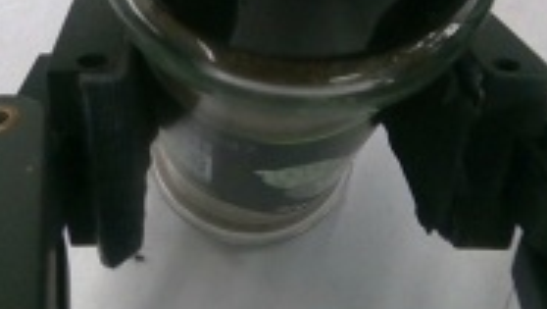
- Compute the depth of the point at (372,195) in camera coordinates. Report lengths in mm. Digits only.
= 137
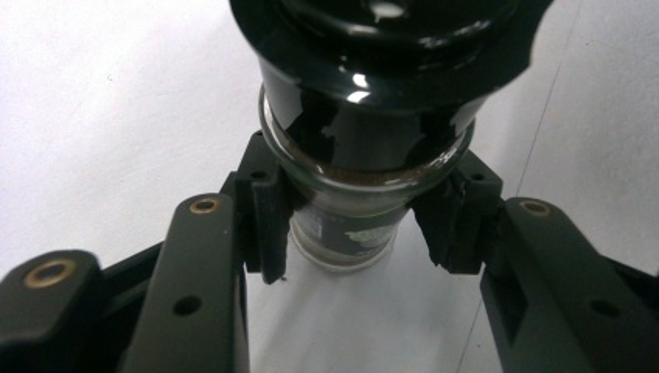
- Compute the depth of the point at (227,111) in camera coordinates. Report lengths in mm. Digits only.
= 158
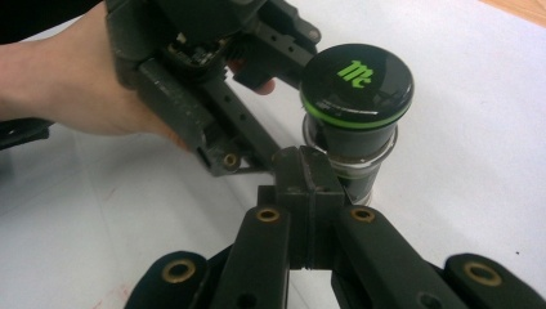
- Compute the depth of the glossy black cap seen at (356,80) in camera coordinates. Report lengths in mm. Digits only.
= 99
